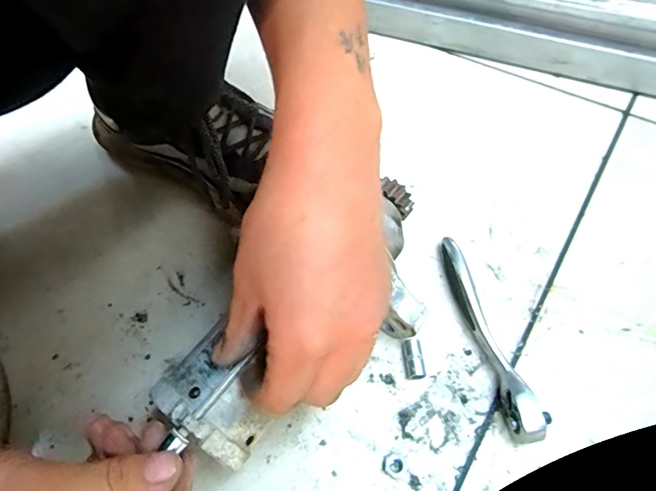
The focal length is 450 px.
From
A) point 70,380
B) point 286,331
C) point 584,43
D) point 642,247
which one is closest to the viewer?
point 286,331

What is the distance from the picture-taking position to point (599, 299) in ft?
1.08

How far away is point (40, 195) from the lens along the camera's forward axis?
419 mm

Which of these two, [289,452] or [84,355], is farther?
[84,355]

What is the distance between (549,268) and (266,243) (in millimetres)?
249

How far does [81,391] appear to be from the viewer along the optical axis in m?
0.31

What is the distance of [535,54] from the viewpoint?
1.475 ft

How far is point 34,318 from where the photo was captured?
0.35m

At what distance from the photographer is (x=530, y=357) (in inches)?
12.26

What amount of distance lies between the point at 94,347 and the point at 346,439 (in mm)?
195

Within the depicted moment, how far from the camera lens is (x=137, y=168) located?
1.364 feet

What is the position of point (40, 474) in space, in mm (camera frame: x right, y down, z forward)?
(-116, 92, 181)

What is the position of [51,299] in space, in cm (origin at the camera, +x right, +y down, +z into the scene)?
(-21.8, 4.3, 35.4)

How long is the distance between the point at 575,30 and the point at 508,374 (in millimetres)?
337

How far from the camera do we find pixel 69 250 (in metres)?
0.38

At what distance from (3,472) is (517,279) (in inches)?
12.76

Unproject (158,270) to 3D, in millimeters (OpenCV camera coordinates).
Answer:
(-137, 20, 363)

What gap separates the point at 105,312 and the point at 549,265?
34.4 cm

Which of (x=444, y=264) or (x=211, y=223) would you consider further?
(x=211, y=223)

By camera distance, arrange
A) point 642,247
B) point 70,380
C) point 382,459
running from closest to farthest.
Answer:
point 382,459, point 70,380, point 642,247

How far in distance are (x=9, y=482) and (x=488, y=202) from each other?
360 mm

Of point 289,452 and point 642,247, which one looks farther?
point 642,247

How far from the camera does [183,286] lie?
35.4 centimetres
